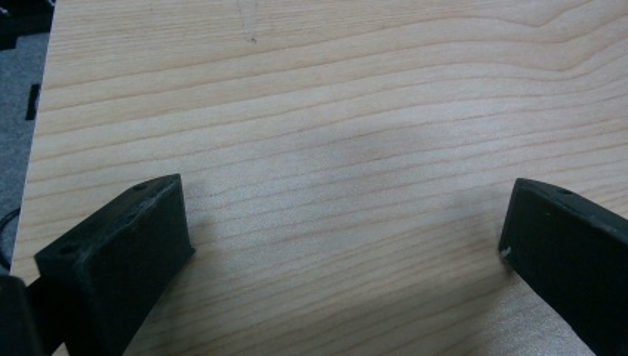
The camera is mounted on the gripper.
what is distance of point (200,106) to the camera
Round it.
I'd say 13 centimeters.
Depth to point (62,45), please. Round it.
Maybe 14 centimeters.
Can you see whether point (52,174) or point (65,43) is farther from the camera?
Point (65,43), by depth.
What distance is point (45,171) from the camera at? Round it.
About 12 centimeters.
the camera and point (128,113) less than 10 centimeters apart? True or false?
False
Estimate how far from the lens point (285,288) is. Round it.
11 centimeters, roughly.
